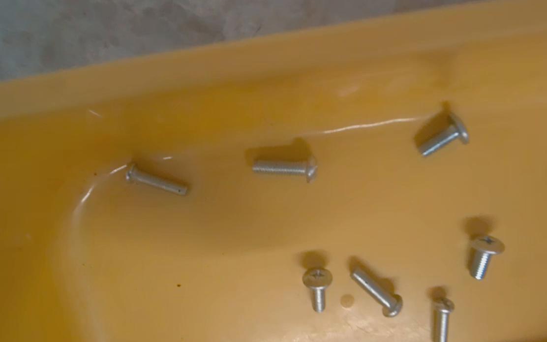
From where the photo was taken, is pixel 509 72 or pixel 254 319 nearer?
pixel 509 72

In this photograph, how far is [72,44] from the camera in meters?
0.120

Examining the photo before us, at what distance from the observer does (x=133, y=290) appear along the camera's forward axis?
0.126 metres

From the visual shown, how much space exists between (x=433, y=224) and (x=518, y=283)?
42 millimetres

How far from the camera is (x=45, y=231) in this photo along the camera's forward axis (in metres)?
0.119

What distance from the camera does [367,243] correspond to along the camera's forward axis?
120 mm

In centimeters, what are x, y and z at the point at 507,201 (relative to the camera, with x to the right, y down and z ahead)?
(8.5, 1.1, 11.6)

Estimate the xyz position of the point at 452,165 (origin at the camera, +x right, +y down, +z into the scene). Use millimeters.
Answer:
(63, -1, 115)

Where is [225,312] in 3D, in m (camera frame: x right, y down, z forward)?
(-0.019, 0.053, 0.126)

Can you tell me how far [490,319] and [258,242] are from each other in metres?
0.098

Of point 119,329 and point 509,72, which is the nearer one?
point 509,72

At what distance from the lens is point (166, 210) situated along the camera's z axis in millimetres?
121

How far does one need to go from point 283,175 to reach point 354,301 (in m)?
0.055

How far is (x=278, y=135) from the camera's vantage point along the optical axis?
0.380 ft

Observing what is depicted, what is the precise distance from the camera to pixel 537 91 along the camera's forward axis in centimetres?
11.0

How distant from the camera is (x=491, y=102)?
0.111m

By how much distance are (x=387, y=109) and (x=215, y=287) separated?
3.43 inches

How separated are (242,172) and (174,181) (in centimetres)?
2.4

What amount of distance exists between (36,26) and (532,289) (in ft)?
0.655

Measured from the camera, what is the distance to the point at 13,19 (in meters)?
0.121
